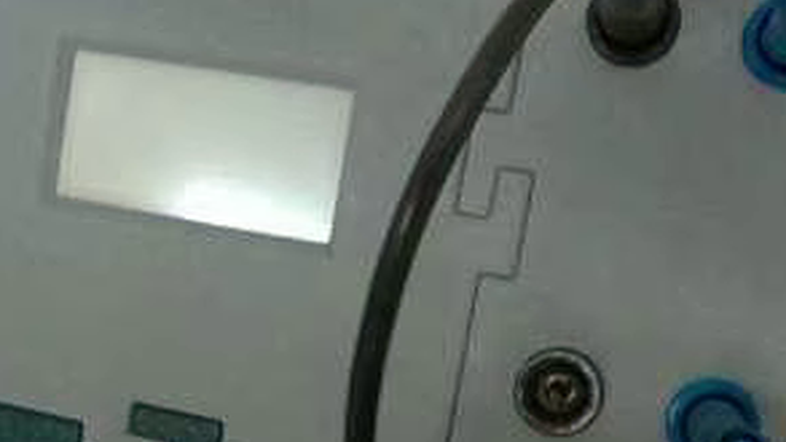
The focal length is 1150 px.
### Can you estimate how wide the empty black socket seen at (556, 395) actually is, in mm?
13mm

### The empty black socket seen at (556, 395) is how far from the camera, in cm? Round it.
17cm

